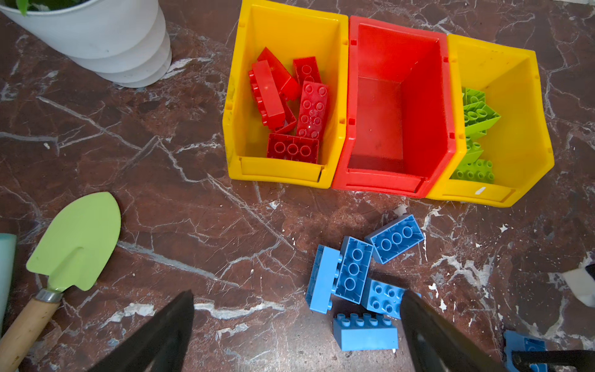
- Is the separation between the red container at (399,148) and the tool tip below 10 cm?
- nope
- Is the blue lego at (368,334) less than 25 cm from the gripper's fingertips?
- yep
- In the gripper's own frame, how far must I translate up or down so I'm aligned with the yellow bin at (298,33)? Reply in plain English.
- You'd move 13 cm up.
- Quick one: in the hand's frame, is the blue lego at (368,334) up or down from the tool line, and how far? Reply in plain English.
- The gripper should go 15 cm down.
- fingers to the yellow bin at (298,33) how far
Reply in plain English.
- About 27 cm straight-line.
